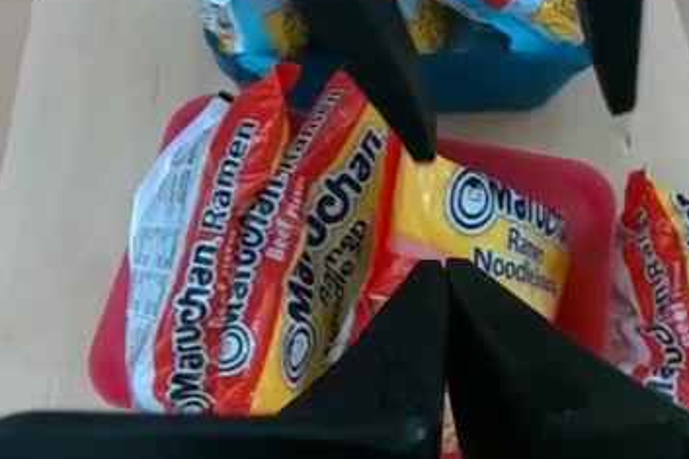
How far off are the gripper fingertips from the teal plastic tray seen at [496, 81] (meters)?
approximately 0.211 metres
How far off are the gripper fingertips from the red packets seen at [262, 268] (meters)?
approximately 0.100 metres
